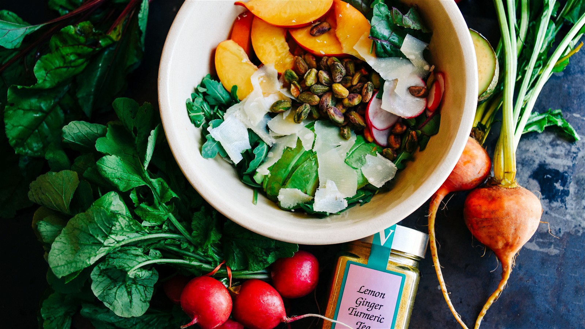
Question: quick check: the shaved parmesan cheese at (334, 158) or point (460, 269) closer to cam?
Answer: It looks like the shaved parmesan cheese at (334, 158) is nearer.

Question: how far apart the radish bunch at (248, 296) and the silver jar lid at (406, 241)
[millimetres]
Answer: About 110 mm apart.

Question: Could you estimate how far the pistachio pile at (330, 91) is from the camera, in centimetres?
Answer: It's 30 cm away.

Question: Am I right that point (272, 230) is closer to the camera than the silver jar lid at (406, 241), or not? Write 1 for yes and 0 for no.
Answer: 1

